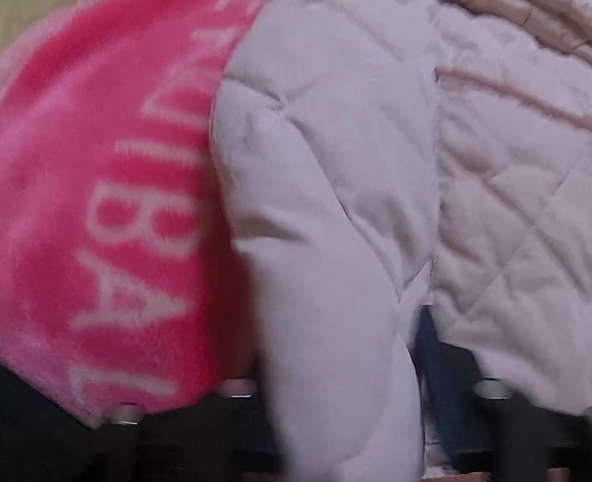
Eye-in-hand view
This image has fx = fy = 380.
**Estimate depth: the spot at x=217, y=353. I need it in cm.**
Looks like 11.8 cm.

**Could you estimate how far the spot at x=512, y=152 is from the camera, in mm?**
About 135 mm.

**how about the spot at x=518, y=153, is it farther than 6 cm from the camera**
Yes.

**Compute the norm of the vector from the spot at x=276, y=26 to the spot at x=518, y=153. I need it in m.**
Straight line: 0.122 m.

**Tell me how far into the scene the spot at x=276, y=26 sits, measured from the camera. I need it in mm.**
Roughly 153 mm.

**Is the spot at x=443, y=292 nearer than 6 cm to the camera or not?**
No.

